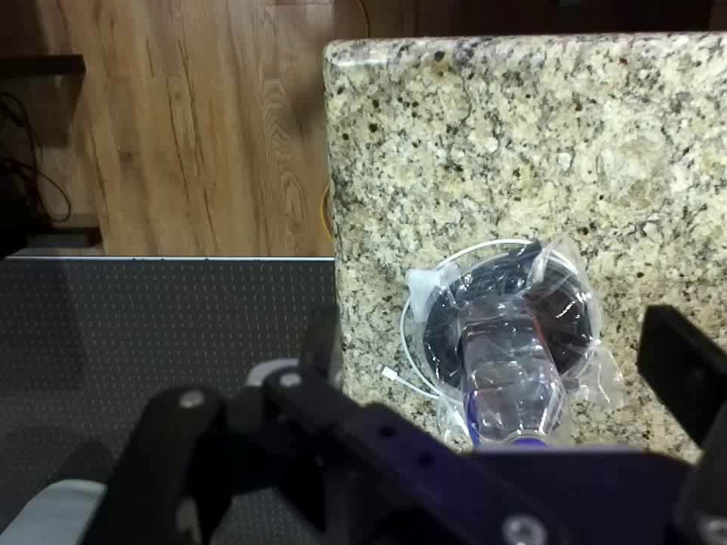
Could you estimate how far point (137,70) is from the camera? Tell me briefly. Around 1.26 m.
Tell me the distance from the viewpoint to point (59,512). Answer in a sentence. I'd estimate 1.62 m.
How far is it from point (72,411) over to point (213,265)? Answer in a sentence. It's about 0.67 m.
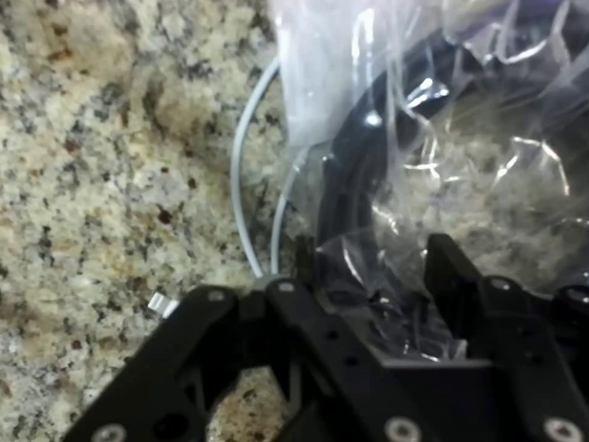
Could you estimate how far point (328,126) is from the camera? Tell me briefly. Around 0.15 m.
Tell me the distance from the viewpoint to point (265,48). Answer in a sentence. I'd estimate 0.15 m.
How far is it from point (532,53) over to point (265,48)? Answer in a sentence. It's about 0.09 m.
